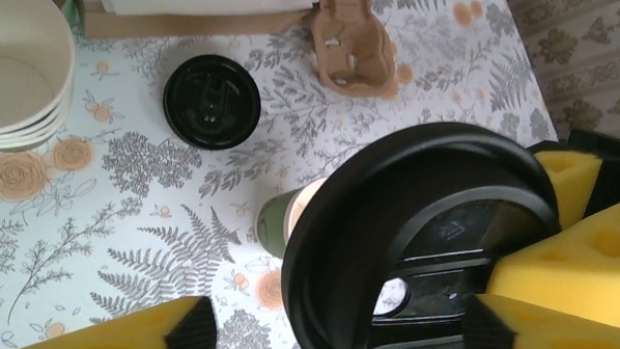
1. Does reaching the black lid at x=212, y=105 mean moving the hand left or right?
Left.
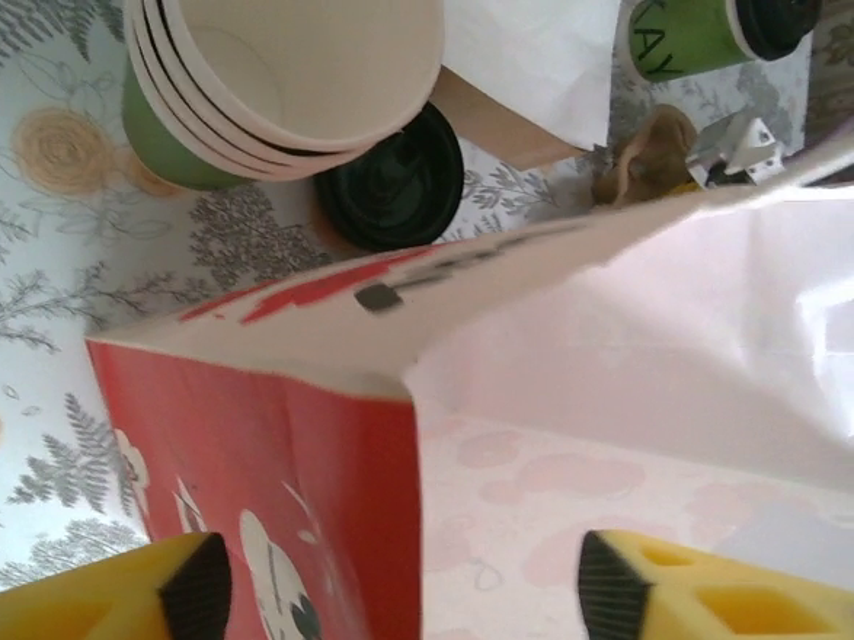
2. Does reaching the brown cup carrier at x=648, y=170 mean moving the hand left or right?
Right.
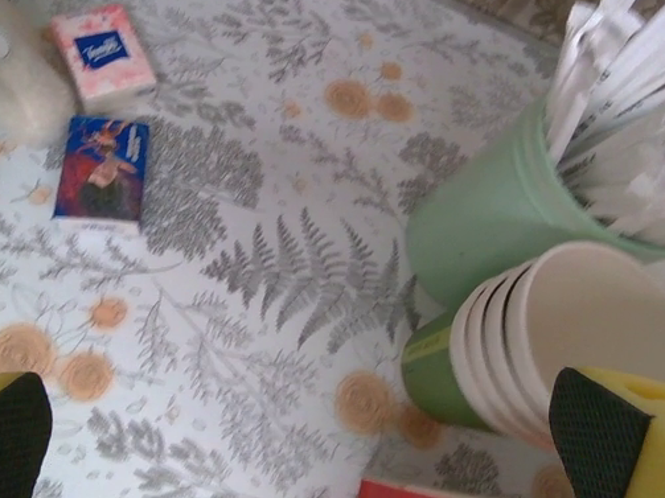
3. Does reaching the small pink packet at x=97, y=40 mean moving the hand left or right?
Left.
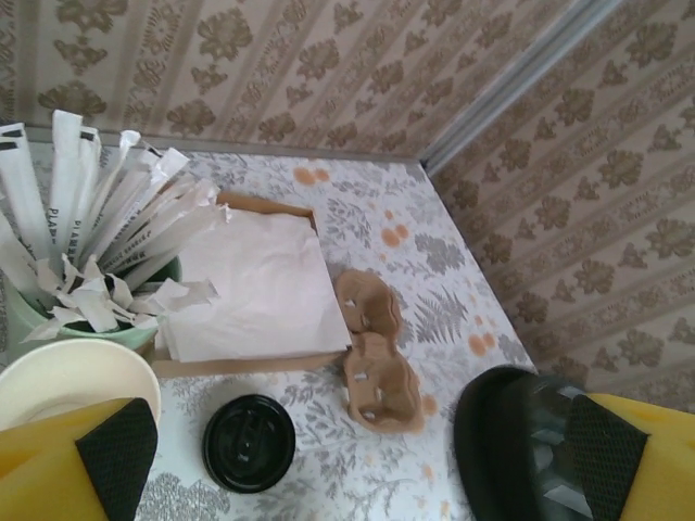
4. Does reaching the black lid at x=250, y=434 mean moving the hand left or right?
Left.
